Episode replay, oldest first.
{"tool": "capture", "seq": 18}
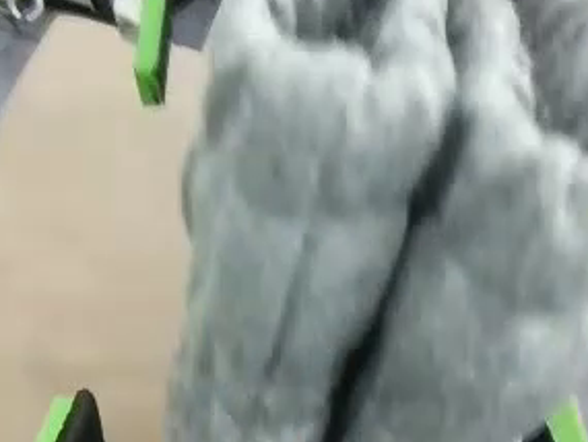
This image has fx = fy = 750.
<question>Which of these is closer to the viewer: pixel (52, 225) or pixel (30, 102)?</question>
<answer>pixel (52, 225)</answer>
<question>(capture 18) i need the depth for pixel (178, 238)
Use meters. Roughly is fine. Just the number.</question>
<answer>0.63</answer>
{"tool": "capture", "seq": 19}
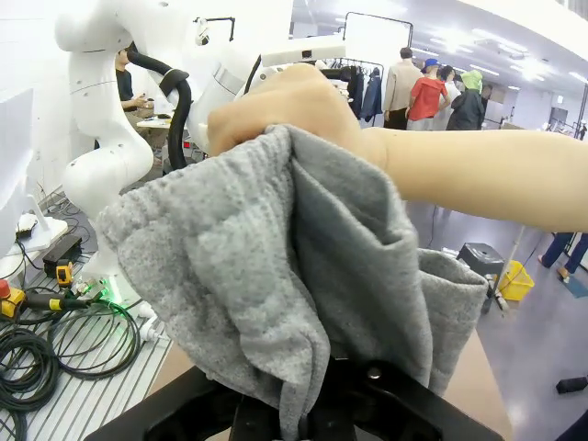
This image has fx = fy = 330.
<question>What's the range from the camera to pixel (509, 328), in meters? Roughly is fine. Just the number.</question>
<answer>1.83</answer>
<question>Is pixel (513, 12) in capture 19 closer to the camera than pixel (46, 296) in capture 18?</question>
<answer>Nope</answer>
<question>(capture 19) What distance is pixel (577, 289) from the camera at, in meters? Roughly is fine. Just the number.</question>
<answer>2.22</answer>
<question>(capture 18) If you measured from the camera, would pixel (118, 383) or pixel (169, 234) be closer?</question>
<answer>pixel (118, 383)</answer>
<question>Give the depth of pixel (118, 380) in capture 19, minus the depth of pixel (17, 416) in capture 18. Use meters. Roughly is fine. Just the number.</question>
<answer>0.11</answer>
